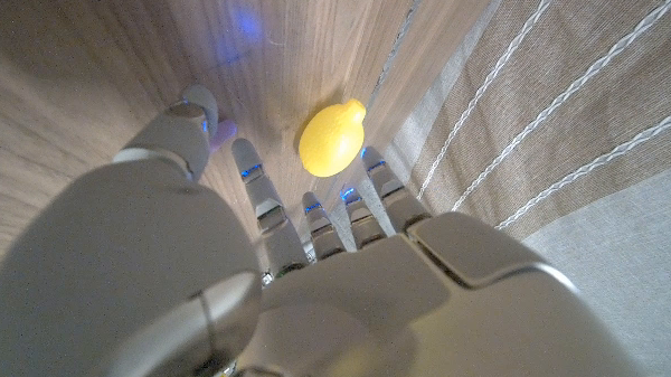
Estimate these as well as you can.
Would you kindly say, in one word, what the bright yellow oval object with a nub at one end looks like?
Lemon
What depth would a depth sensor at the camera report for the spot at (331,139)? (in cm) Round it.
~23 cm
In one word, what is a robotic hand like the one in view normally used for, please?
Grasping
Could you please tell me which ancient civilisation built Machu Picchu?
The Inca
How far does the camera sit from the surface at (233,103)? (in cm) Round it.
~16 cm
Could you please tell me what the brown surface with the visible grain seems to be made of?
It seems to be made of wood.
